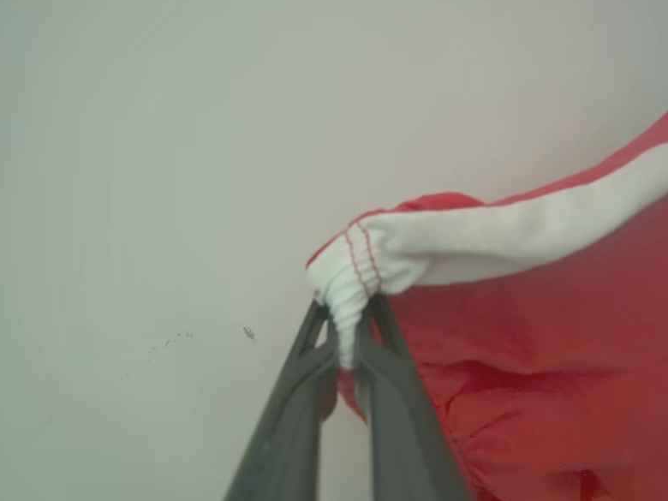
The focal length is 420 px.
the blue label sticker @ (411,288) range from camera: not in frame
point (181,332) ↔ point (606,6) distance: 40.6cm
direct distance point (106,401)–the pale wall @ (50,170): 13.0cm
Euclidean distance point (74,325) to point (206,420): 9.7cm
